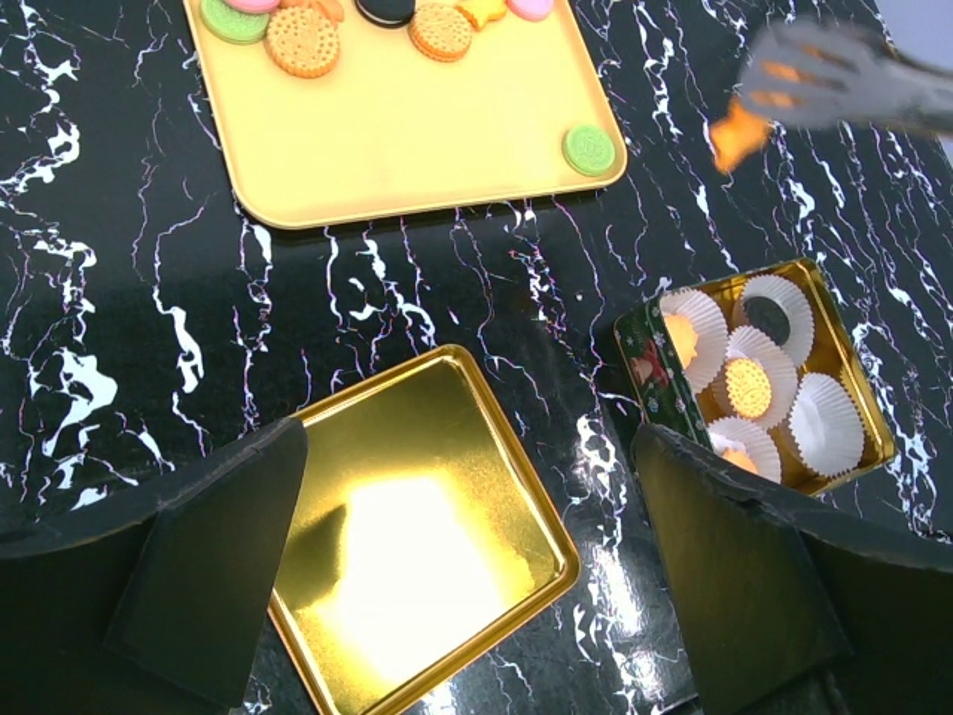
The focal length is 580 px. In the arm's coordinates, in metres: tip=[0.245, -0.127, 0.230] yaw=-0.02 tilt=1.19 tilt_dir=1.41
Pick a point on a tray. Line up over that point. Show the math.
Tray: pixel (428, 547)
Where the gripper would land: (353, 498)
Gap right in the image: about 0.048 m
Gap up in the image: about -0.027 m
Image right, in the arm's axes = (cos(yaw), sin(yaw)) = (cos(-0.02), sin(-0.02)) = (1.000, -0.020)
Image up, in the arm's axes = (-sin(yaw), cos(yaw)) = (0.020, 1.000)
Move = gap right * image right + gap up * image up = 0.048 * (1.000, -0.020) + (-0.027) * (0.020, 1.000) = (0.047, -0.028) m
New position = tip + move = (0.245, -0.127) + (0.047, -0.028) = (0.292, -0.155) m
Length of the move = sqrt(0.047^2 + (-0.028)^2) = 0.055 m
Already lined up (within 0.02 m)? 0.055 >= 0.02, so no
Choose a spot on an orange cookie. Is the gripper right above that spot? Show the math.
Orange cookie: pixel (303, 43)
Where the gripper would land: (353, 498)
Gap right in the image: about -0.060 m
Gap up in the image: about 0.305 m
Image right, in the arm's axes = (cos(yaw), sin(yaw)) = (cos(-0.02), sin(-0.02)) = (1.000, -0.020)
Image up, in the arm's axes = (-sin(yaw), cos(yaw)) = (0.020, 1.000)
Move = gap right * image right + gap up * image up = -0.060 * (1.000, -0.020) + 0.305 * (0.020, 1.000) = (-0.054, 0.306) m
New position = tip + move = (0.245, -0.127) + (-0.054, 0.306) = (0.191, 0.179) m
Length of the move = sqrt((-0.054)^2 + 0.306^2) = 0.311 m
Lined up (within 0.02 m)? 0.311 >= 0.02, so no
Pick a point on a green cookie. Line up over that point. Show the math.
Green cookie: pixel (243, 29)
Where the gripper would land: (353, 498)
Gap right in the image: about -0.100 m
Gap up in the image: about 0.309 m
Image right, in the arm's axes = (cos(yaw), sin(yaw)) = (cos(-0.02), sin(-0.02)) = (1.000, -0.020)
Image up, in the arm's axes = (-sin(yaw), cos(yaw)) = (0.020, 1.000)
Move = gap right * image right + gap up * image up = -0.100 * (1.000, -0.020) + 0.309 * (0.020, 1.000) = (-0.094, 0.311) m
New position = tip + move = (0.245, -0.127) + (-0.094, 0.311) = (0.151, 0.184) m
Length of the move = sqrt((-0.094)^2 + 0.311^2) = 0.325 m
Already lined up (within 0.02 m)? 0.325 >= 0.02, so no
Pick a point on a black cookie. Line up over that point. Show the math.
Black cookie: pixel (766, 316)
Where the gripper would land: (353, 498)
Gap right in the image: about 0.318 m
Gap up in the image: about 0.153 m
Image right, in the arm's axes = (cos(yaw), sin(yaw)) = (cos(-0.02), sin(-0.02)) = (1.000, -0.020)
Image up, in the arm's axes = (-sin(yaw), cos(yaw)) = (0.020, 1.000)
Move = gap right * image right + gap up * image up = 0.318 * (1.000, -0.020) + 0.153 * (0.020, 1.000) = (0.321, 0.147) m
New position = tip + move = (0.245, -0.127) + (0.321, 0.147) = (0.566, 0.020) m
Length of the move = sqrt(0.321^2 + 0.147^2) = 0.353 m
Already lined up (within 0.02 m)? 0.353 >= 0.02, so no
